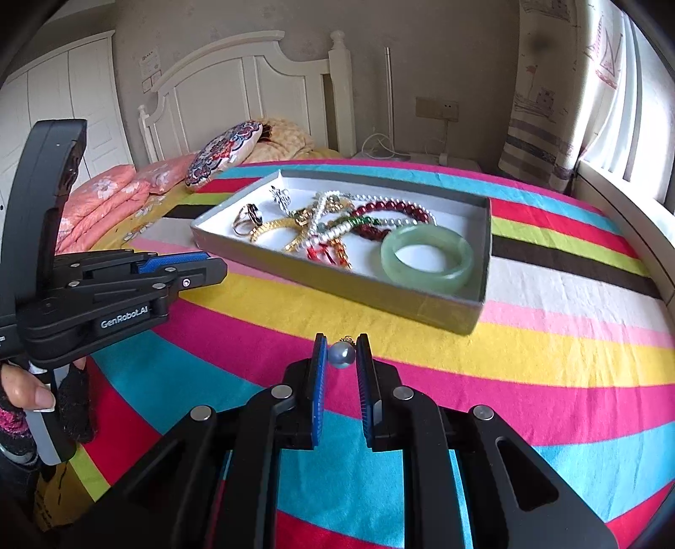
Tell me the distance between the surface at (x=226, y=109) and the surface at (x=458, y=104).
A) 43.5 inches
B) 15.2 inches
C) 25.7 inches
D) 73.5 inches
A) 43.5 inches
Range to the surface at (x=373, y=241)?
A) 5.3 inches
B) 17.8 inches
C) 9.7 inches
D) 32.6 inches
C) 9.7 inches
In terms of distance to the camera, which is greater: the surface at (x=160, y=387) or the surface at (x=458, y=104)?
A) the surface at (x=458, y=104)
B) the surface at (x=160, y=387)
A) the surface at (x=458, y=104)
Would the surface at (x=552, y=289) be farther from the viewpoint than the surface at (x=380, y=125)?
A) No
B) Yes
A) No
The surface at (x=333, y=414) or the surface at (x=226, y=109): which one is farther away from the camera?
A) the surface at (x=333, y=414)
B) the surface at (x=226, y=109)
B) the surface at (x=226, y=109)
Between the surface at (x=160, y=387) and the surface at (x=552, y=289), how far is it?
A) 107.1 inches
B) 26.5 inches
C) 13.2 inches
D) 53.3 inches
C) 13.2 inches
